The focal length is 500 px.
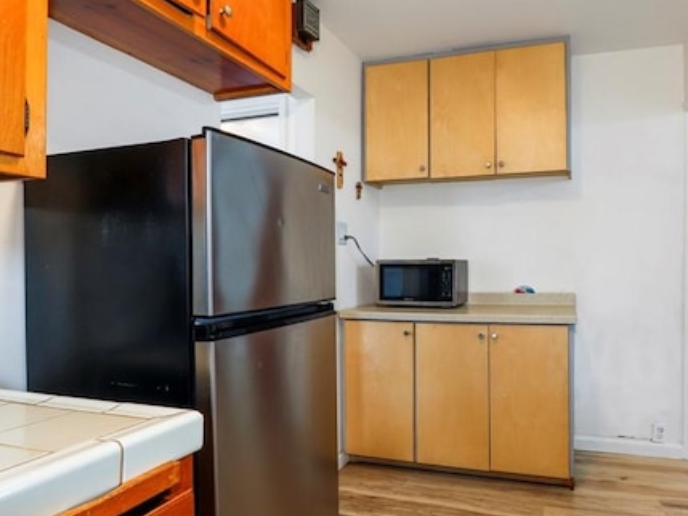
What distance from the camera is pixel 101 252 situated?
1.14 metres

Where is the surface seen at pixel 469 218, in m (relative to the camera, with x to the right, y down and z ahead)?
(0.80, -0.25, 3.14)

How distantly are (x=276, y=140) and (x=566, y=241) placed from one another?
178cm

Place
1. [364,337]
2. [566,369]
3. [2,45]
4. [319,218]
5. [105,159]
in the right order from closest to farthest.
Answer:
[2,45]
[105,159]
[319,218]
[566,369]
[364,337]

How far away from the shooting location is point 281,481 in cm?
122

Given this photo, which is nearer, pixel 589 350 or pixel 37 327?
pixel 37 327

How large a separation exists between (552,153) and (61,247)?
2.32 meters

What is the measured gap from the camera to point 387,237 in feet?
10.9

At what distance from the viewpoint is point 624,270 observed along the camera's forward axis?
2798 millimetres

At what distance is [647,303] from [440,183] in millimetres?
1433

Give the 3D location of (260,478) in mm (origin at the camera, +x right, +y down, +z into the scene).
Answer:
(-179, 491, 1150)

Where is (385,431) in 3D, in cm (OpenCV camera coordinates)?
(23, 94, 272)

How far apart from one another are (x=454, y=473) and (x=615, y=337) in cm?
124

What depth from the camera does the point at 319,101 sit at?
8.60 ft

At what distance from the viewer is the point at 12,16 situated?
36.5 inches

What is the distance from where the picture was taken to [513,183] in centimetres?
303

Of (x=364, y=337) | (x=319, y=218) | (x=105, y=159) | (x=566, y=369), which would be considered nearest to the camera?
(x=105, y=159)

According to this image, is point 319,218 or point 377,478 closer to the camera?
point 319,218

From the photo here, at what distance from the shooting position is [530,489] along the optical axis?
2375mm

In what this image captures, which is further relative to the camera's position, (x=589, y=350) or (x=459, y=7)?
(x=589, y=350)

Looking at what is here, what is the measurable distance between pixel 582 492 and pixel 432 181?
6.19ft

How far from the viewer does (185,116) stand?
5.73ft

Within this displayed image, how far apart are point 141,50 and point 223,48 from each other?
243 mm
